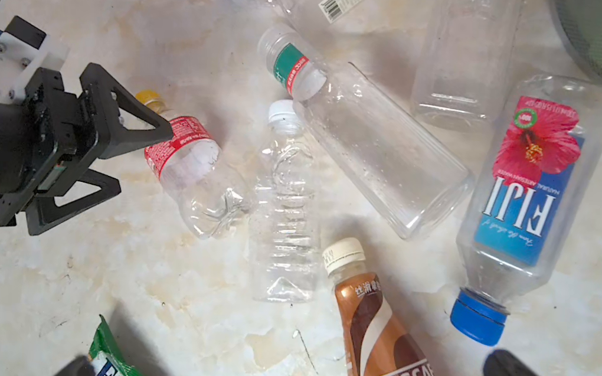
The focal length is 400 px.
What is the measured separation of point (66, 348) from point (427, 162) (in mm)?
430

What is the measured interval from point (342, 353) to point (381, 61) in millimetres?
230

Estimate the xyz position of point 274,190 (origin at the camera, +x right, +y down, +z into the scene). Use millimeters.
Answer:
(-25, 1, 368)

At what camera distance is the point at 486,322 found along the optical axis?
0.257m

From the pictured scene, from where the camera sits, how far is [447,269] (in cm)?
30.8

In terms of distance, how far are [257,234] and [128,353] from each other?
0.185 metres

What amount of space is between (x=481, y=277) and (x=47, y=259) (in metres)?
0.469

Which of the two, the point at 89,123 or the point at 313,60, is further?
the point at 313,60

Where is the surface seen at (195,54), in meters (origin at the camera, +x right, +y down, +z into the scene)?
(-0.115, -0.137, 0.418)

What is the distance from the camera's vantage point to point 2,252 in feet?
1.667

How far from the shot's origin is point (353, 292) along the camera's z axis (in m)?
0.295

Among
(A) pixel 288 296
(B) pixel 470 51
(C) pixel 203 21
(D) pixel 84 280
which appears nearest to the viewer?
(B) pixel 470 51

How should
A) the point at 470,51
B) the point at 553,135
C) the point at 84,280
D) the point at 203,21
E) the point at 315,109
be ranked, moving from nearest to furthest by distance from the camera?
1. the point at 553,135
2. the point at 470,51
3. the point at 315,109
4. the point at 203,21
5. the point at 84,280

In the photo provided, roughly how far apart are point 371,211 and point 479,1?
0.542 feet

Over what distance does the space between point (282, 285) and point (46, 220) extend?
0.647 ft

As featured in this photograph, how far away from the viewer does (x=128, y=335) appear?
1.366ft

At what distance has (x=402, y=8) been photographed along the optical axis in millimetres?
338

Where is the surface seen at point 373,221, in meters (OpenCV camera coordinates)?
(0.059, 0.024, 0.332)

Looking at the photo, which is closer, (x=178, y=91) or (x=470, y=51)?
(x=470, y=51)

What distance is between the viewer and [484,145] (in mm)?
304

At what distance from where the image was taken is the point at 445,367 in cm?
30.3

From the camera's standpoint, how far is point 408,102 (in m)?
0.329

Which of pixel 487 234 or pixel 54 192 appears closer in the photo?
pixel 487 234
